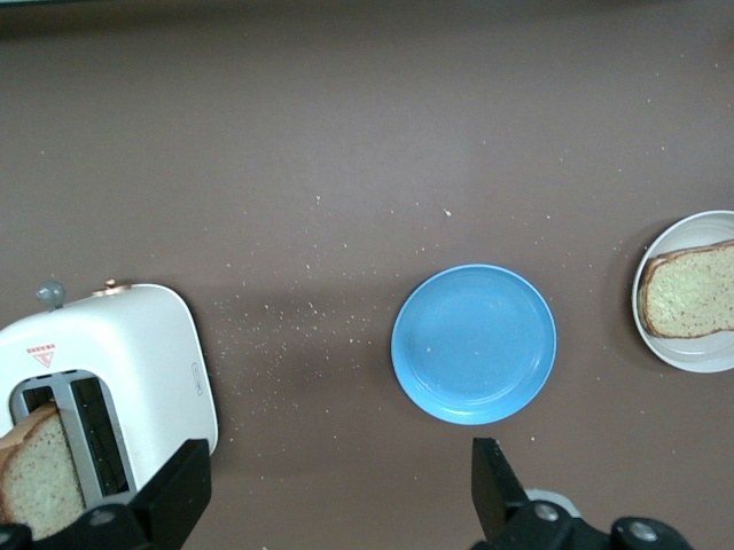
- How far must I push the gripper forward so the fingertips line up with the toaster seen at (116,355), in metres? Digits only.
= 0.215
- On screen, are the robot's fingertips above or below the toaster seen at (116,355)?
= below
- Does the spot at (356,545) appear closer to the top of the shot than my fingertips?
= no
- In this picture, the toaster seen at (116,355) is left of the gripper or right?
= left
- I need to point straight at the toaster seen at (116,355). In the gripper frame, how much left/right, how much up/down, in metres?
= left by 0.210, then down by 0.022
